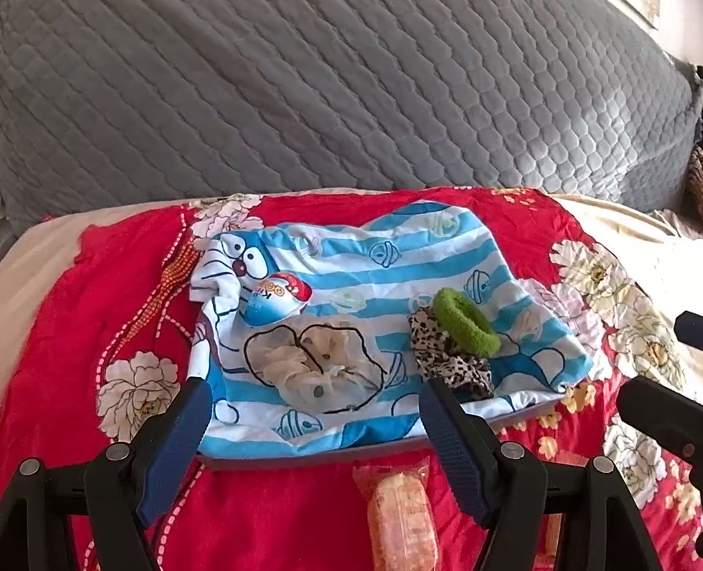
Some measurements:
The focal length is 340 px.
Question: Tell me the distance between the camera and pixel 550,163. No need to be exact.
Answer: approx. 25 inches

Question: How far is pixel 527,219 beyond pixel 481,437 as seen from the camera? No need to be exact.
Answer: approx. 15 inches

Question: Pixel 527,219 and pixel 250,338: distance? No need to be exact.
Answer: approx. 17 inches

Question: How far off is pixel 250,338 from whoever took this picture? No need to be exact.
Answer: approx. 10 inches

